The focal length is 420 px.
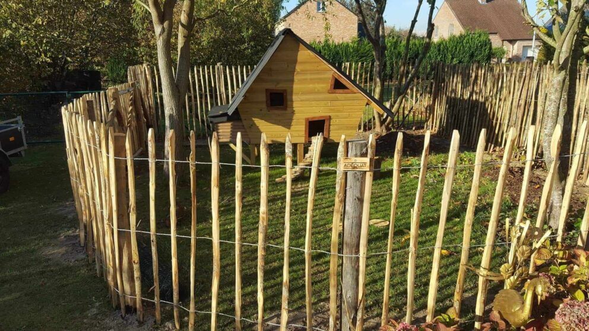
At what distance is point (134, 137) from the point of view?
8875 mm

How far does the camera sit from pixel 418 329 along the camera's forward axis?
127 inches

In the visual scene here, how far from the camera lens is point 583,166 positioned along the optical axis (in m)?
7.77

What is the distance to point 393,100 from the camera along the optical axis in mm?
12484

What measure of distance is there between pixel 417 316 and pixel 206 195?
460 centimetres

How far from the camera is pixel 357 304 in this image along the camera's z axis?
3576 millimetres

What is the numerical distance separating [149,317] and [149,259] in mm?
777

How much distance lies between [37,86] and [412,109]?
42.0ft

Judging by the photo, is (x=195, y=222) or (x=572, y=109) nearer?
(x=195, y=222)

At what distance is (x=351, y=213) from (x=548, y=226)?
9.91 feet

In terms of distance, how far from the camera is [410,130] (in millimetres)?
12969

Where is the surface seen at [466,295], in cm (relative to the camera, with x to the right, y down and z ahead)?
(178, 135, 439)

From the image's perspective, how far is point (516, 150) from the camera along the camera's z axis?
8.89 meters

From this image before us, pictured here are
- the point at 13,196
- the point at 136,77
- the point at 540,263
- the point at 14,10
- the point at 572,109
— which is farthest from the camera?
the point at 14,10

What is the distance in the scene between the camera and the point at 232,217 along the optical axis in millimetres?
6574

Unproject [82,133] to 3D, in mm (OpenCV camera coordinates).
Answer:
(-2235, -342, 4461)

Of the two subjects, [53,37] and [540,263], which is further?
[53,37]

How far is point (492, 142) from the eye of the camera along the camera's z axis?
10102 millimetres

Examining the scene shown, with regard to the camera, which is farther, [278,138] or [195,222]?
[278,138]

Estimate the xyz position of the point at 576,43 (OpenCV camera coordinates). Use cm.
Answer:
(361, -156, 541)

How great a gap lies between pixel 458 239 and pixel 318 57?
4073 millimetres

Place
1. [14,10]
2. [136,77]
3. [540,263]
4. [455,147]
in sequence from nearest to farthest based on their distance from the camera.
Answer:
[455,147] → [540,263] → [136,77] → [14,10]

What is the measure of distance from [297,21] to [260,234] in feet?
132
